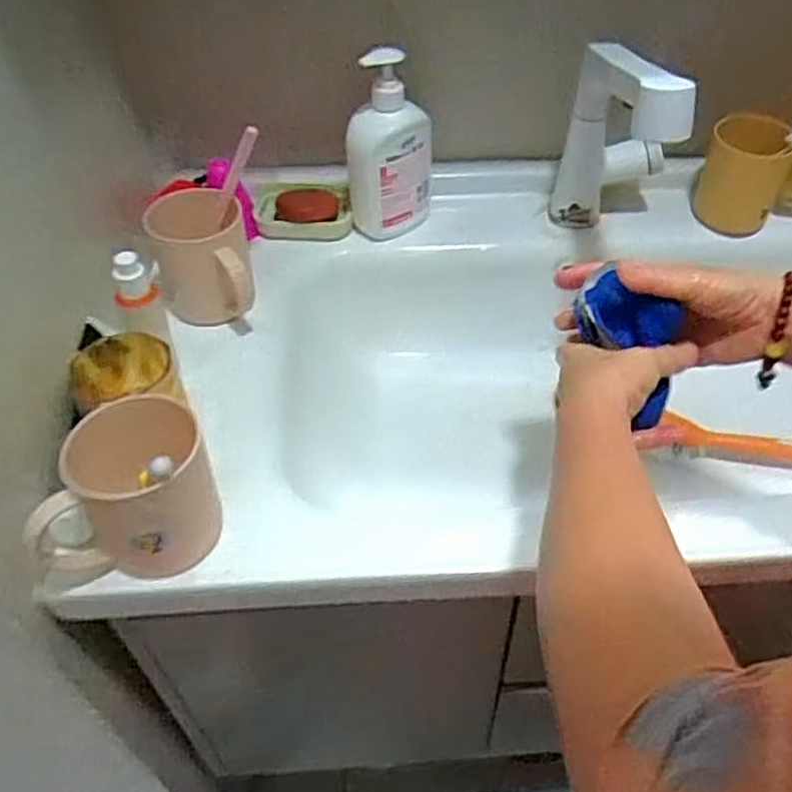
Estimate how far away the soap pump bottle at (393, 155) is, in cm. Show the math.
Opposite edges: (389, 46), (387, 239)
Actual size ≈ 18.9 cm
Size in pixels = √((389 − 387)² + (239 − 46)²) = 193 px
Focal length ≈ 730 px
Depth = focal length × actual size ÷ size in pixels = 730 × 18.9 ÷ 193 = 71.5 cm
